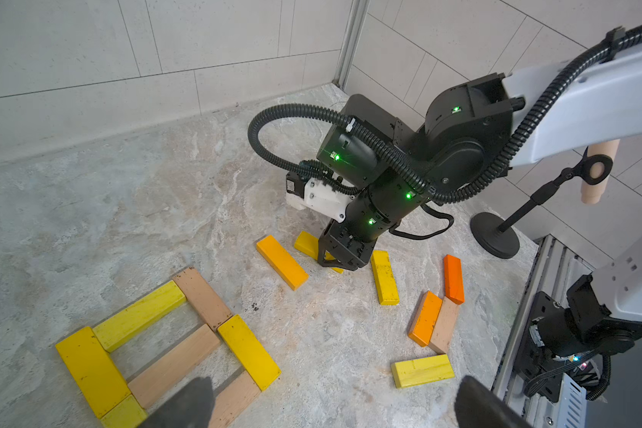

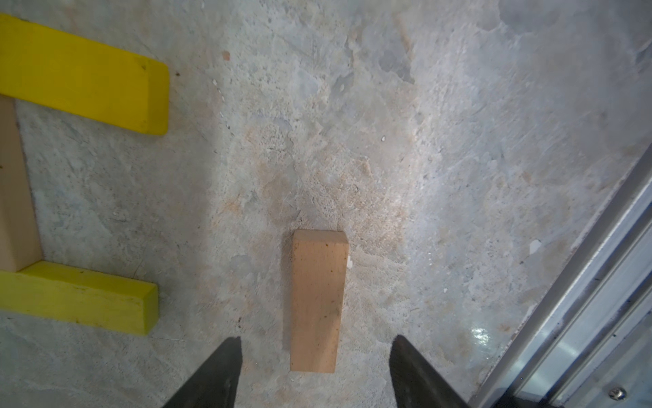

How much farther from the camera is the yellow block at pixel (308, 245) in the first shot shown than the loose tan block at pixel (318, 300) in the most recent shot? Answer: 29.0 cm.
